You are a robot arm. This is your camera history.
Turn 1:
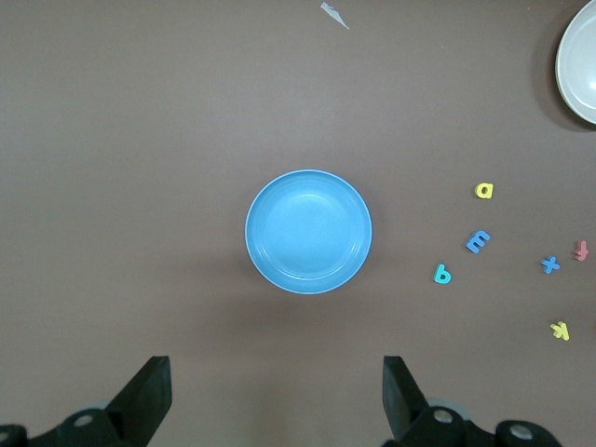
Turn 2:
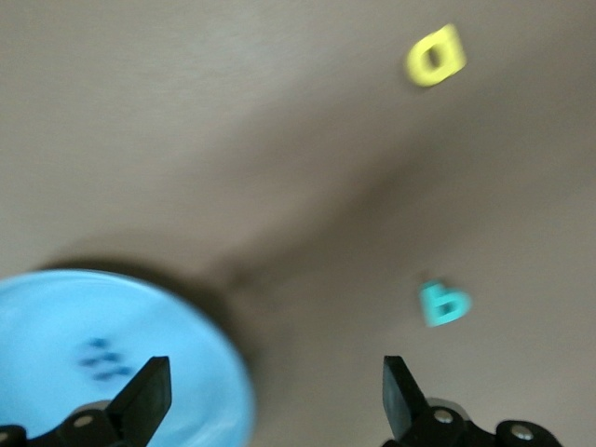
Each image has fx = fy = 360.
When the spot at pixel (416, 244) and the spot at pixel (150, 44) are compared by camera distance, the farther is the spot at pixel (416, 244).
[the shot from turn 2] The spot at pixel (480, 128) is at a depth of 209 mm.
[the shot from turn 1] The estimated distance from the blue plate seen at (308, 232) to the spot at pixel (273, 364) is 239 mm.
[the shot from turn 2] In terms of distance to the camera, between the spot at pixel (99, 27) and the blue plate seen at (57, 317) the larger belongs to the blue plate seen at (57, 317).
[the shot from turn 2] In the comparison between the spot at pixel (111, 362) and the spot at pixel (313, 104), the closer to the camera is the spot at pixel (313, 104).
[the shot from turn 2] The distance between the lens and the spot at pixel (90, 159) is 207 mm.
